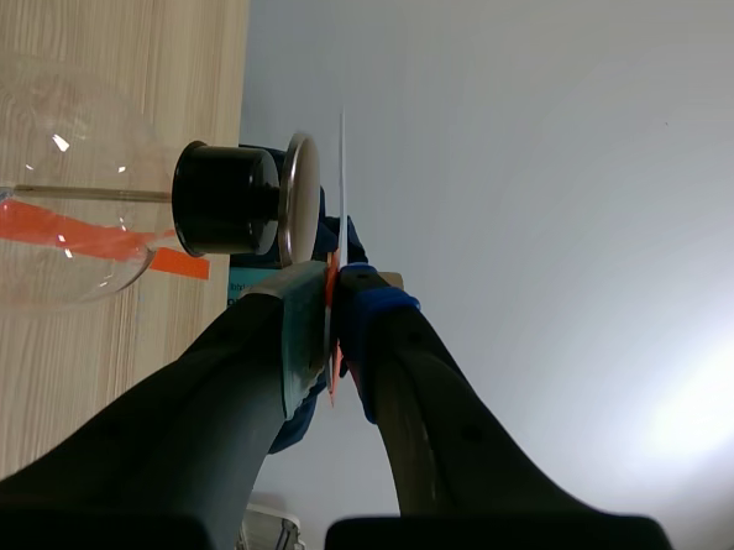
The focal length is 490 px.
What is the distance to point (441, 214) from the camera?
42.73 inches

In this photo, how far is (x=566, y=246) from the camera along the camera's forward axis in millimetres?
1110

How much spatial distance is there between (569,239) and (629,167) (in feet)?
0.653

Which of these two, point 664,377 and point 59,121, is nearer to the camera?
point 59,121

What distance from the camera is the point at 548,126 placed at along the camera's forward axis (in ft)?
3.134

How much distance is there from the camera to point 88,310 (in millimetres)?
297

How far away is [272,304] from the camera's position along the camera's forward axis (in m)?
0.099

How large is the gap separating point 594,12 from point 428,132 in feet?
1.195

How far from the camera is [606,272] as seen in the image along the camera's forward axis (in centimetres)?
114.4

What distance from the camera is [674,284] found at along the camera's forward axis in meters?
1.145

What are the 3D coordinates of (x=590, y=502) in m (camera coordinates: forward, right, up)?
(1.828, 0.858, -0.875)

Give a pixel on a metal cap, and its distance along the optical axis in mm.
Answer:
[300, 197], 162 mm

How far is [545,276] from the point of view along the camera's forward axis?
45.86 inches

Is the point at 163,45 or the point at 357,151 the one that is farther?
the point at 357,151

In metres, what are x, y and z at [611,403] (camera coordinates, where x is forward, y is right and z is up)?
(1.440, 0.740, -0.390)

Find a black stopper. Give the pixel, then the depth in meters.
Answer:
[224, 199], 0.152 meters

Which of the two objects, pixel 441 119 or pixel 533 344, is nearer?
pixel 441 119

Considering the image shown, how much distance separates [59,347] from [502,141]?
895 mm

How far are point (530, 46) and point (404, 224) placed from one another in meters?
0.442
